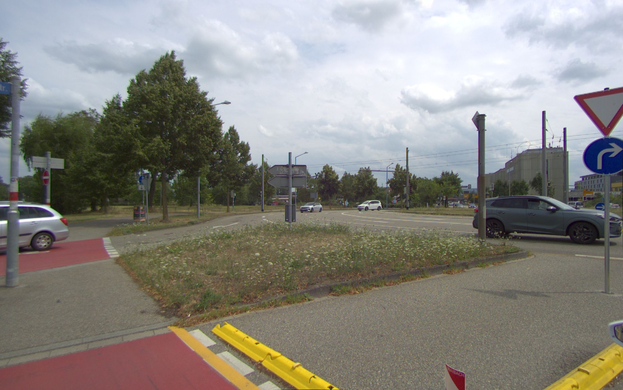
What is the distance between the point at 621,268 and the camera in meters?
6.66

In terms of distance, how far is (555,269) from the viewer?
624 cm

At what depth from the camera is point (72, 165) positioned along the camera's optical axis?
29.6 metres

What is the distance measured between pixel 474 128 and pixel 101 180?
32564 mm

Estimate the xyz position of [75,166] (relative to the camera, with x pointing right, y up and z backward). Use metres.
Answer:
(-22.63, 2.83, -30.27)

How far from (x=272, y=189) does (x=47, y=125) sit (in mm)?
39471

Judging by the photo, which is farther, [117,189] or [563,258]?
[117,189]

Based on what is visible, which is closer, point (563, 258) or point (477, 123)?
point (563, 258)

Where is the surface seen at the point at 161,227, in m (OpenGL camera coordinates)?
(-8.65, -1.63, -18.12)

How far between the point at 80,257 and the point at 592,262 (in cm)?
1255

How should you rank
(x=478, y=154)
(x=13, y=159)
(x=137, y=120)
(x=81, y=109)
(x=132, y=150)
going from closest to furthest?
1. (x=13, y=159)
2. (x=478, y=154)
3. (x=132, y=150)
4. (x=137, y=120)
5. (x=81, y=109)

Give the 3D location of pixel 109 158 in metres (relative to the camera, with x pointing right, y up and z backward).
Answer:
(-12.91, 2.36, -20.22)

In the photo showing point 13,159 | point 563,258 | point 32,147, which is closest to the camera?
point 13,159

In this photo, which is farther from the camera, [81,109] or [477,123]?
[81,109]

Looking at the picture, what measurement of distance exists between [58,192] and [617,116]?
4349cm

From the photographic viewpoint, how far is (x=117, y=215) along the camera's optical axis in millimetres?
27952

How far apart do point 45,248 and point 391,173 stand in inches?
2942

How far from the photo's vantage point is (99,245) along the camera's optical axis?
10.7 m

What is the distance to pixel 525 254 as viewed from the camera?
27.4 feet

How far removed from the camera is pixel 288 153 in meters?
14.2

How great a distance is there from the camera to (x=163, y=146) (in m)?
20.4

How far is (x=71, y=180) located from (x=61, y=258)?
103ft

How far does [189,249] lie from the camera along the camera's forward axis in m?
8.55
